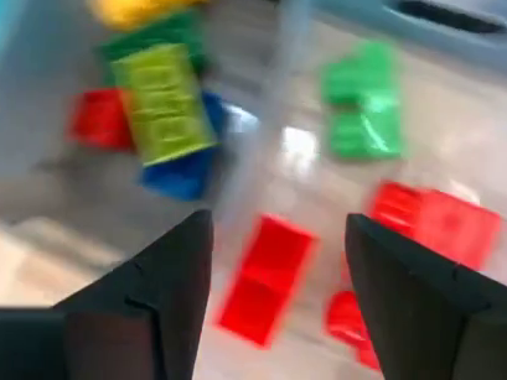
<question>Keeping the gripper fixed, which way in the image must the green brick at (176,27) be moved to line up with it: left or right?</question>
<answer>right</answer>
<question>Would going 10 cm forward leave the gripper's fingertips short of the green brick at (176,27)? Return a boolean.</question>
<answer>true</answer>
